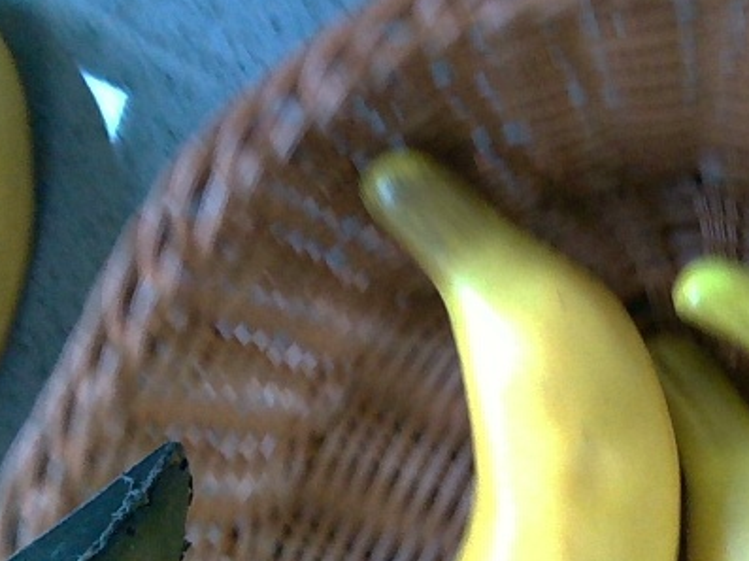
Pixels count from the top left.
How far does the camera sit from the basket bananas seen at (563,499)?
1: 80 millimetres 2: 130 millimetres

2

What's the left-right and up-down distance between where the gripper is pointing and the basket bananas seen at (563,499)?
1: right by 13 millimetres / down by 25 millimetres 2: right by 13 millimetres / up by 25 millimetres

1

